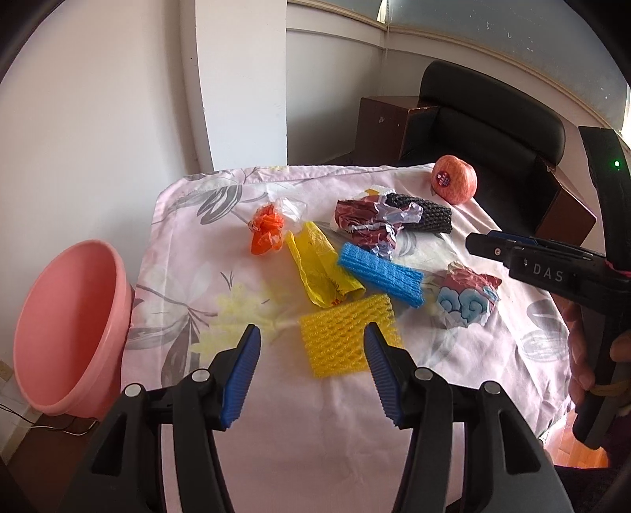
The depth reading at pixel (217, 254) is 25.4 cm.
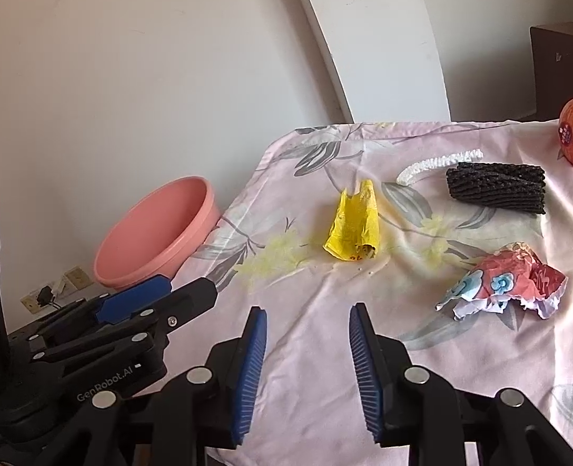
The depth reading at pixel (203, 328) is 29.9 cm.
